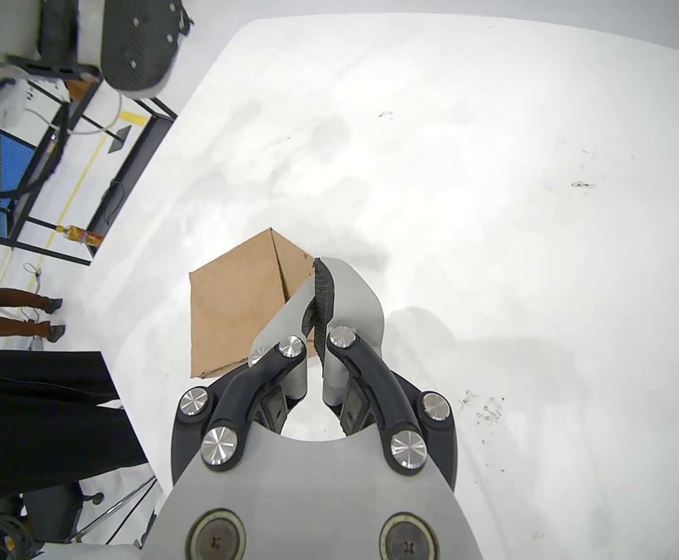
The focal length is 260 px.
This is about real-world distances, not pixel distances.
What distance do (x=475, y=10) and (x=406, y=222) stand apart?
0.239 meters

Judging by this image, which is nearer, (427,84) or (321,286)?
(321,286)

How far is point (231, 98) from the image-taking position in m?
0.381

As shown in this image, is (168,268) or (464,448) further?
(168,268)

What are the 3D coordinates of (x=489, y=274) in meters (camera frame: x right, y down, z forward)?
(0.119, 0.002, 0.175)

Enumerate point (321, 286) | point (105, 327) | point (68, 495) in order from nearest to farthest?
1. point (321, 286)
2. point (105, 327)
3. point (68, 495)

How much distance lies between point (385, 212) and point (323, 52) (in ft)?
0.824

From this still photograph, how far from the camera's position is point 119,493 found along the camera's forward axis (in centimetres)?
120.1

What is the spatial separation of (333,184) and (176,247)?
0.787 ft

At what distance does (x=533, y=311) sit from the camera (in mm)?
158

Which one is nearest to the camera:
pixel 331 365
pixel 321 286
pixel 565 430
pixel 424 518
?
pixel 424 518

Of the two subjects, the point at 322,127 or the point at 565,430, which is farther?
the point at 322,127

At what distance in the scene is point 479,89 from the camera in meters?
0.209

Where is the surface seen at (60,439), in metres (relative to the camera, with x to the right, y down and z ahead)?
(-0.535, 0.344, 0.482)

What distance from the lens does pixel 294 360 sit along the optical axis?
78 millimetres

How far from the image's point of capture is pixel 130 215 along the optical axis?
17.40 inches

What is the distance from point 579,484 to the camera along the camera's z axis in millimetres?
126

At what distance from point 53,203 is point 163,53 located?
12.470ft

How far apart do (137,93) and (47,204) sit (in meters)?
4.027

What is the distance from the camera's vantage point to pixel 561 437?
0.136 m

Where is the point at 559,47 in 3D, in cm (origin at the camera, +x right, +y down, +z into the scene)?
(20.1, -19.0, 18.4)

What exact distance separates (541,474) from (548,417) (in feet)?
0.110

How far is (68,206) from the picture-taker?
2.376m
